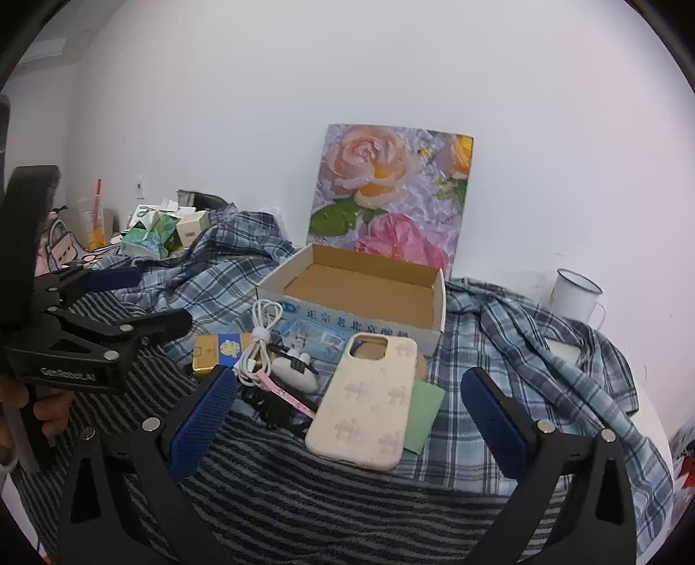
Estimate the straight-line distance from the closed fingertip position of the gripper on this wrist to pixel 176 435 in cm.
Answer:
8.8

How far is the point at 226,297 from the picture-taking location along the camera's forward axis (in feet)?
1.257

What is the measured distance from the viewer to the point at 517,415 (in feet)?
0.220

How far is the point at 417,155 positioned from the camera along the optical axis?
435 millimetres

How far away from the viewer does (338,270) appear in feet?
1.566

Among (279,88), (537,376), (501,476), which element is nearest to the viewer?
(501,476)

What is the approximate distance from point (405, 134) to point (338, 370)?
17.10 inches

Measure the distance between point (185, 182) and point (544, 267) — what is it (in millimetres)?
1011

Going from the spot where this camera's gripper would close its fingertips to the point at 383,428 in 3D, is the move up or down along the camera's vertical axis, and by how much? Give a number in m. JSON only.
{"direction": "down", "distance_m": 0.067}

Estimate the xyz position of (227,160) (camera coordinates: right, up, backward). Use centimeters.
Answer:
(-32.3, 35.3, -61.2)

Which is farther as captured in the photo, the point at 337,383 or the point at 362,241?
the point at 362,241

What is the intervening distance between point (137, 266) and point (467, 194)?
25.03 inches

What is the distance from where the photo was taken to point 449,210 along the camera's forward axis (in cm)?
43.3

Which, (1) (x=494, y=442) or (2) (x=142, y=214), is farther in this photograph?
(2) (x=142, y=214)

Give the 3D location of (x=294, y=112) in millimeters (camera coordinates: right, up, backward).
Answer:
(-121, 408, -506)

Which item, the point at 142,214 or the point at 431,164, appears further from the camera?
the point at 142,214

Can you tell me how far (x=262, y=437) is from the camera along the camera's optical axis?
0.571 feet

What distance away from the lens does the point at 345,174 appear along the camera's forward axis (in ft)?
1.616

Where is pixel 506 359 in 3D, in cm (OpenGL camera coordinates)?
(20.8, -9.0, -29.5)

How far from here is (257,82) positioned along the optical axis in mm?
497

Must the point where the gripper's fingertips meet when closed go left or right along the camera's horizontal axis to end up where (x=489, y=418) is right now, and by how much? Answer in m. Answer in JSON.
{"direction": "right", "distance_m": 0.050}

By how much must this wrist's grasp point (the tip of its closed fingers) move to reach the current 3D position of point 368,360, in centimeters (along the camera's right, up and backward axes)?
(1.9, -2.9, -11.6)

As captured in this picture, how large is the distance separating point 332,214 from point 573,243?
0.519 metres

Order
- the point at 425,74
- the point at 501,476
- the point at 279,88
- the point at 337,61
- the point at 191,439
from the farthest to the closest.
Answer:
the point at 279,88 → the point at 337,61 → the point at 425,74 → the point at 501,476 → the point at 191,439

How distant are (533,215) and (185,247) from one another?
2.397 feet

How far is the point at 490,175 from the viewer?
0.427 metres

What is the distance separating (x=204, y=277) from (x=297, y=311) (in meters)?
0.187
